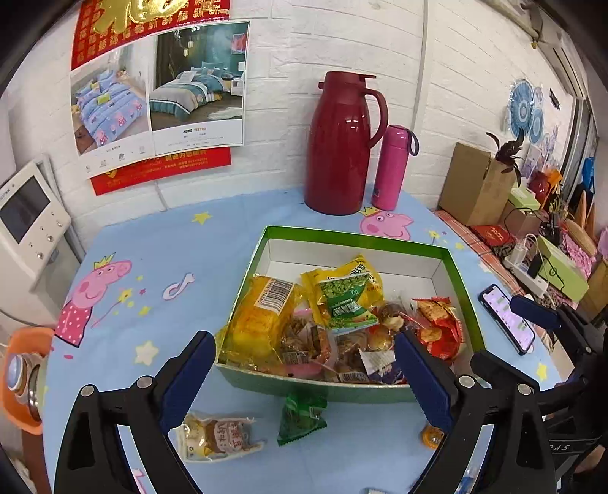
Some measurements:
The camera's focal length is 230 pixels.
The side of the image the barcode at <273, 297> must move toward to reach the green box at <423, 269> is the right.
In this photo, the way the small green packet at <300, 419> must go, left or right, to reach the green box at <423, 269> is right.
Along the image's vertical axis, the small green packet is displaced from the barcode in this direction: down.
